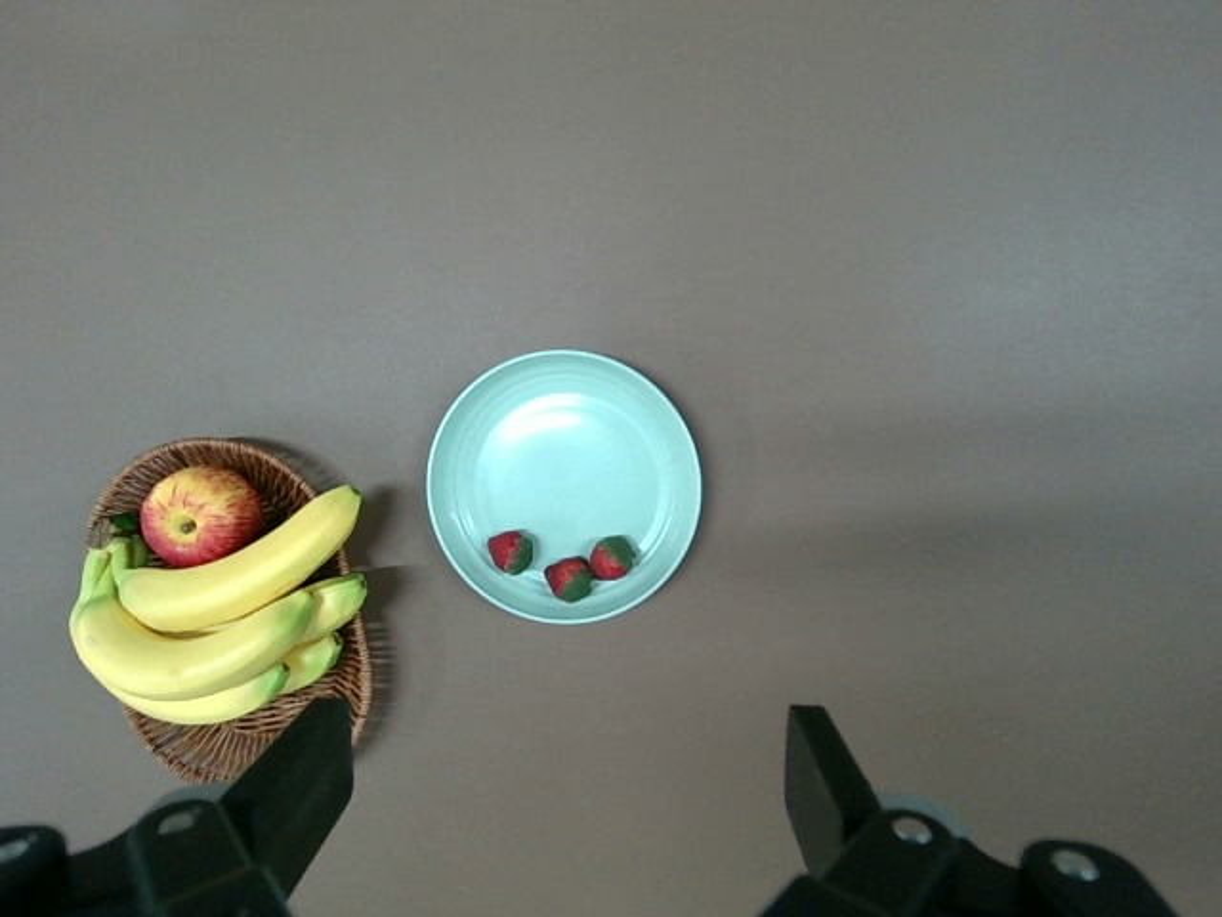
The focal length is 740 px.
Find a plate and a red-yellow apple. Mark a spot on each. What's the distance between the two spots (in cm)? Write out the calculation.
Plate: at (562, 447), depth ≈ 54.8 cm
Red-yellow apple: at (201, 514), depth ≈ 50.6 cm
Difference across the image ≈ 25.0 cm
Depth difference = 54.8 − 50.6 = 4.2 cm
Distance = √(difference across the image² + depth difference²) = √(25.0² + 4.2²) = 25.4 cm
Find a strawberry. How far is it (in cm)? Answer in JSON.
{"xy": [510, 549], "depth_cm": 53.9}
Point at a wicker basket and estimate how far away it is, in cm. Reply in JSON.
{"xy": [201, 753], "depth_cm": 57.5}
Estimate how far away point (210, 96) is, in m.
0.54
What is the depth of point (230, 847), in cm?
10.1
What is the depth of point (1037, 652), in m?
0.55
